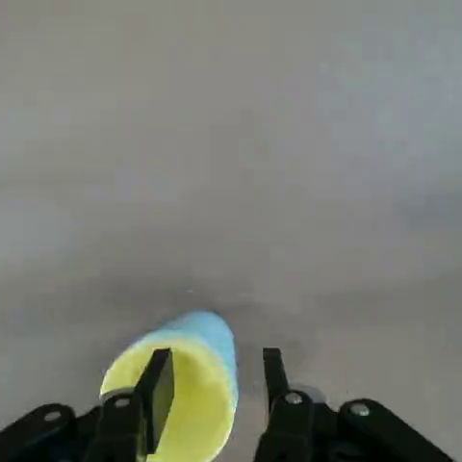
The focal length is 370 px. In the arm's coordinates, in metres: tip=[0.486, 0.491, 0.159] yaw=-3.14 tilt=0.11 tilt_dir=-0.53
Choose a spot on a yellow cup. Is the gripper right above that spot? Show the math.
Yellow cup: pixel (192, 389)
Going straight down, the gripper lands at: (248, 288)
Offset right in the image ≈ -0.020 m
Offset up in the image ≈ -0.029 m
Image right, in the arm's axes = (cos(yaw), sin(yaw)) = (cos(-3.14), sin(-3.14)) = (-1.000, -0.002)
Image up, in the arm's axes = (-sin(yaw), cos(yaw)) = (0.002, -1.000)
Move = offset right * image right + offset up * image up = -0.020 * (-1.000, -0.002) + (-0.029) * (0.002, -1.000) = (0.020, 0.029) m
Goal = tip + move = (0.486, 0.491) + (0.020, 0.029) = (0.506, 0.520) m
Length of the move = sqrt(0.020^2 + 0.029^2) = 0.035 m
Lined up (within 0.02 m)? 0.035 >= 0.02, so no
